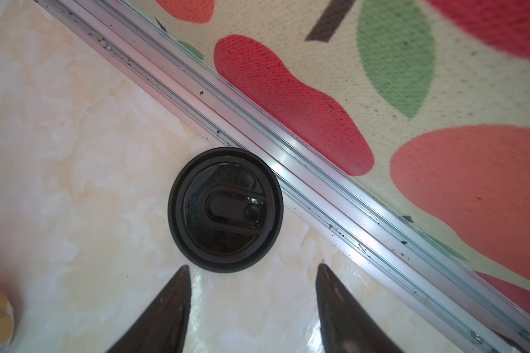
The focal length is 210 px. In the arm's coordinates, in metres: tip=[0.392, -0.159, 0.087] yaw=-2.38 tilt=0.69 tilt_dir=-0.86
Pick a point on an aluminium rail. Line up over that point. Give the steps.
Aluminium rail: at (307, 159)
Going straight down, the gripper lands at: (247, 249)
Gap right in the picture ≈ 0.065 m
Gap up in the picture ≈ 0.074 m
Picture right, in the arm's axes = (cos(yaw), sin(yaw)) = (cos(-2.38), sin(-2.38)) = (-0.724, -0.690)
Picture up, in the arm's axes = (-sin(yaw), cos(yaw)) = (0.690, -0.724)
Move = gap right × picture right + gap up × picture up = 0.065 × (-0.724, -0.690) + 0.074 × (0.690, -0.724) = (0.004, -0.098) m
Goal = tip + move = (0.392, -0.159) + (0.004, -0.098) = (0.396, -0.257) m
Distance to move = √(0.004² + (-0.098)²) = 0.098 m
Already lined up (within 0.02 m)? 0.098 ≥ 0.02, so no
